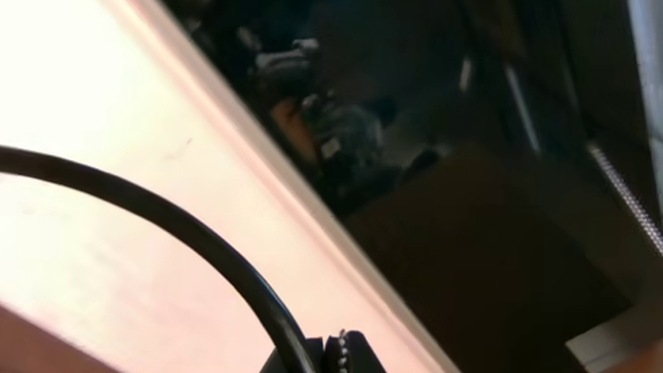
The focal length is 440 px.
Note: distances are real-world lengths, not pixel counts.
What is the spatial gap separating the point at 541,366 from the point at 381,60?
0.768 metres

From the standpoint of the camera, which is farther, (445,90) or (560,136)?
(560,136)

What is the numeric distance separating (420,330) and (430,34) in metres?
0.484

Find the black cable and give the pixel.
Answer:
(147, 206)

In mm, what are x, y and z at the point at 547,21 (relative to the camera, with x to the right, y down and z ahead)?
(317, -244, 658)

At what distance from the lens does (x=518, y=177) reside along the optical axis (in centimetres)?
77.2

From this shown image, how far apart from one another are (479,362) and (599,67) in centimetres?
60.1

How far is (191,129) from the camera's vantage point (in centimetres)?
45.4

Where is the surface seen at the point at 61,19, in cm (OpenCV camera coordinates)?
(-23.4, -14.5, 37.9)

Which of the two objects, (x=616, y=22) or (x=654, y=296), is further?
(x=654, y=296)

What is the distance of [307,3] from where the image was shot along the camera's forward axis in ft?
1.916

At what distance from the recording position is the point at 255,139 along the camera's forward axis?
491 mm

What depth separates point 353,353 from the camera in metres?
0.079

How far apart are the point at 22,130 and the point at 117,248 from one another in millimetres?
164

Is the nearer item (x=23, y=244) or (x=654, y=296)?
(x=23, y=244)

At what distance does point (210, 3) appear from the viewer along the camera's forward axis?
563 mm

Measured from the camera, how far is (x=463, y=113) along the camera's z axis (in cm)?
70.5

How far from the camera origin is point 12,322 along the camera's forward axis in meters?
0.518
